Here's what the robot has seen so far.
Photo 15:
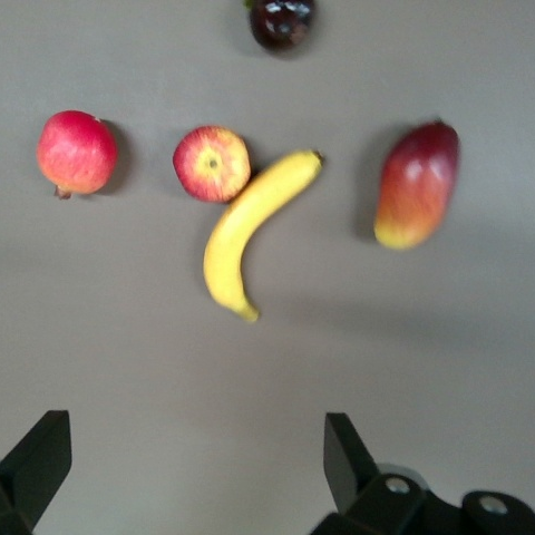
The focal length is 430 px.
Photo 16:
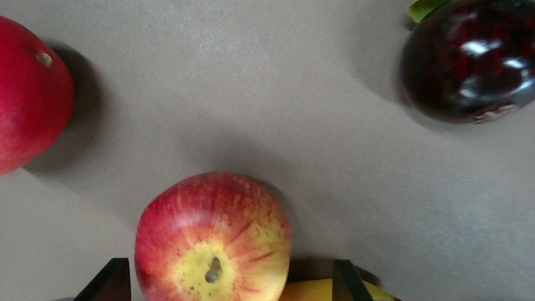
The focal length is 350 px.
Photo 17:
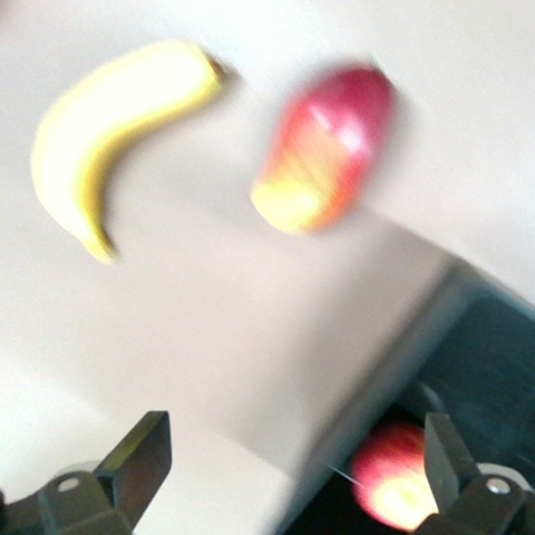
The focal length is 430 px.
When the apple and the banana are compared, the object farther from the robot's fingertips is the banana.
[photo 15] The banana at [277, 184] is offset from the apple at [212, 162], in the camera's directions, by 62 mm right, 16 mm down and 24 mm forward.
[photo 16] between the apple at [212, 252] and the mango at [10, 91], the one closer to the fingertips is the apple.
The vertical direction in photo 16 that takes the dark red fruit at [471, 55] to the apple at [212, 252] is down.
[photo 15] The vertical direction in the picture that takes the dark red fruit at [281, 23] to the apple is down.
